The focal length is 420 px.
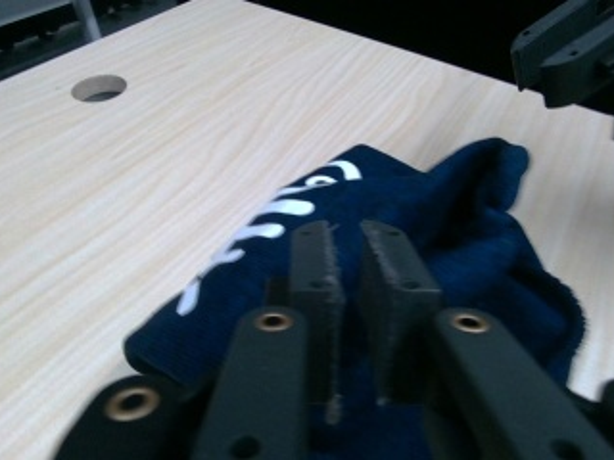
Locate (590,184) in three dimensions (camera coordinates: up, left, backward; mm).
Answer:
(36, -224, -326)

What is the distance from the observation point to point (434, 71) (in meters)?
0.432

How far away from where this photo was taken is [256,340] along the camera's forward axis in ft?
0.214

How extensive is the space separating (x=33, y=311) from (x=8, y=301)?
18mm

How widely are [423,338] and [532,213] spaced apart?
0.885ft

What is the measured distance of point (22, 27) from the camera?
1.768m

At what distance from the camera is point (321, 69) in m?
0.427

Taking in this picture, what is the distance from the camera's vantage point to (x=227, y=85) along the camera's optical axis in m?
0.401

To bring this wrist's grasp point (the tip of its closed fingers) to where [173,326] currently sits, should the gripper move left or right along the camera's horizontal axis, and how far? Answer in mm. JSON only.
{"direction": "left", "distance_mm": 69}

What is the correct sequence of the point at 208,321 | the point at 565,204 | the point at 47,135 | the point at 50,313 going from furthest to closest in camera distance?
the point at 47,135 → the point at 565,204 → the point at 50,313 → the point at 208,321

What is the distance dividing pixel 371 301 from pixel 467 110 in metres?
0.348

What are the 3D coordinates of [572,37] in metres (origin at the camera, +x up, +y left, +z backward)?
(0.084, -0.116, -0.179)

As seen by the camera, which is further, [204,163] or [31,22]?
[31,22]

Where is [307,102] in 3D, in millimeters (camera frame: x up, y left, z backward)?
(118, -1, -386)

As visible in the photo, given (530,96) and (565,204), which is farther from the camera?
(530,96)

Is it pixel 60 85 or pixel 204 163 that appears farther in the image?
pixel 60 85

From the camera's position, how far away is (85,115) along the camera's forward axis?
36.2 centimetres

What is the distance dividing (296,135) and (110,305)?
0.649 ft

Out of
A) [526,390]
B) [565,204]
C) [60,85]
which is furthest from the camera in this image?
[60,85]

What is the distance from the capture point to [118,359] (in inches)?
8.67

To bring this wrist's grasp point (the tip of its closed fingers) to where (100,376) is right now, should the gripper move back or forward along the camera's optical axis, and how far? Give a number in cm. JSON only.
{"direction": "forward", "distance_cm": 10.0}

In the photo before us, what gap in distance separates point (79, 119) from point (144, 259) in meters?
0.177

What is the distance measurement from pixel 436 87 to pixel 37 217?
363 millimetres

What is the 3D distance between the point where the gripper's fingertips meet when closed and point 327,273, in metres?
0.030

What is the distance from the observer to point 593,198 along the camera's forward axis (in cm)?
31.6

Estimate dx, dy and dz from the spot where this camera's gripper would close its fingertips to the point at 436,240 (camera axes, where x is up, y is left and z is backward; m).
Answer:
(0.002, -0.059, -0.108)

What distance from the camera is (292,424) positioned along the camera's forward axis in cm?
4.9
